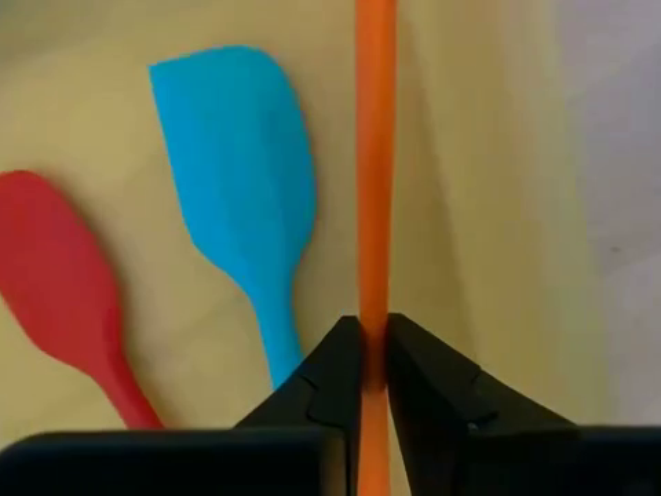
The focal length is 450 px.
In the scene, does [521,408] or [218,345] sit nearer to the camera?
[521,408]

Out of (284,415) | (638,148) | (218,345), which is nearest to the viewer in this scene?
(284,415)

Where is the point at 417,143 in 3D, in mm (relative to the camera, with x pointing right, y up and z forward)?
(25, 29, 126)

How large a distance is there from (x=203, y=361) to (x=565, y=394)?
0.367 feet

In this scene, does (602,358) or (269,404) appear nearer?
(269,404)

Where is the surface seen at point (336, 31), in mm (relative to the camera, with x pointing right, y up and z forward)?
(2, 60, 124)

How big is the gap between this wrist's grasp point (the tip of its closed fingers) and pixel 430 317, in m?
0.031

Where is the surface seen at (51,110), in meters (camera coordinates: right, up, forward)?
(-0.087, 0.043, 0.138)

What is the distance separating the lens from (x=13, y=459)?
35 millimetres

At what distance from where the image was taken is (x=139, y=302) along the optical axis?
14.3 centimetres

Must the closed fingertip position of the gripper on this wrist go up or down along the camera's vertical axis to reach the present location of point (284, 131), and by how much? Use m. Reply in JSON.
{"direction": "up", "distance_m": 0.053}

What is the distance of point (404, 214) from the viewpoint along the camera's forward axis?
0.424 ft

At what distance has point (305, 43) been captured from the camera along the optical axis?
0.126 meters

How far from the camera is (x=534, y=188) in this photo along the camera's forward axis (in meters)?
0.124

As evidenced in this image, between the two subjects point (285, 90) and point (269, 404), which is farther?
point (285, 90)

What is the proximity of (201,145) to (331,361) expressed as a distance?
0.078 metres

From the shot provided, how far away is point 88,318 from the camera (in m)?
0.143

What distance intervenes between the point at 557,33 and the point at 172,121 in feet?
0.352

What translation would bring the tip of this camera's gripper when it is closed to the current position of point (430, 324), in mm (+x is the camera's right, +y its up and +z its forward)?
(21, -3, 23)

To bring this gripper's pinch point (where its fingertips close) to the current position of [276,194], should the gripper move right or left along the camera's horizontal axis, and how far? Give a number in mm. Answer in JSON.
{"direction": "left", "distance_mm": 25}

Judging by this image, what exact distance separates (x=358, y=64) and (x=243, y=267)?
6.6cm

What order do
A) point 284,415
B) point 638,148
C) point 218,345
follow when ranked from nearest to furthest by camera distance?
1. point 284,415
2. point 638,148
3. point 218,345

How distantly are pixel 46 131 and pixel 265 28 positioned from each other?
77 millimetres

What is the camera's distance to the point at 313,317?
13.7cm

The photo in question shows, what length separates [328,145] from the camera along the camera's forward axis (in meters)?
0.129

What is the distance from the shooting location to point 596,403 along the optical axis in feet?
0.429

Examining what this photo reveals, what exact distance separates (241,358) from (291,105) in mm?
79
